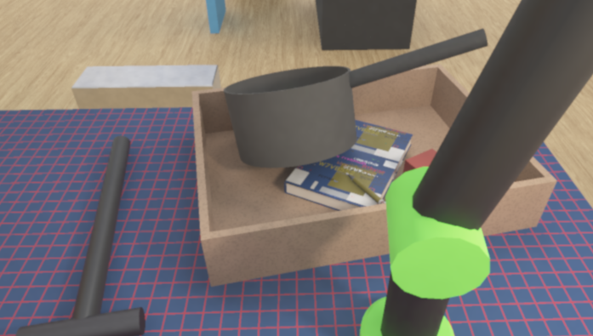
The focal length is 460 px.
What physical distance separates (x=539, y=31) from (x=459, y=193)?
10.3cm

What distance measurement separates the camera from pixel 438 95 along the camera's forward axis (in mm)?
743

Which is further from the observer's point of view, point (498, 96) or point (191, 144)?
point (191, 144)

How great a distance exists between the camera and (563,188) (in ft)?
2.01

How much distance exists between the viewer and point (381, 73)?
1.859ft

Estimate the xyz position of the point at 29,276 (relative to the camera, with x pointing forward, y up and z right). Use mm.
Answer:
(516, -121, -296)

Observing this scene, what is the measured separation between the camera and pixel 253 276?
1.659 feet

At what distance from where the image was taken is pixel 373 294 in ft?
1.60

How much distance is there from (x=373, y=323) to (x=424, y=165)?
0.23 metres

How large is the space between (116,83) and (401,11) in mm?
1581

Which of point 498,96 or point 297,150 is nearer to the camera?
point 498,96

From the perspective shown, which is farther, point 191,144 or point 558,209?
point 191,144

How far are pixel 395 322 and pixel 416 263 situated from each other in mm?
101

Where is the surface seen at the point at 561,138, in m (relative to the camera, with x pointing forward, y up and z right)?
(1.977, 0.131, 1.166)

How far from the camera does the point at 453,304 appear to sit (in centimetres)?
47.7

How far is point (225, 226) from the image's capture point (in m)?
0.57

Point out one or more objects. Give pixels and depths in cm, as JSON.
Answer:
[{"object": "book", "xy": [360, 162], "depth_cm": 62.7}, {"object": "pen", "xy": [367, 190], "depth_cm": 57.2}, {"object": "hammer", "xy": [92, 280], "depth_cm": 48.0}, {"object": "pot", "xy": [316, 107], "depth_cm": 54.1}]

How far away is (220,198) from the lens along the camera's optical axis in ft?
1.98
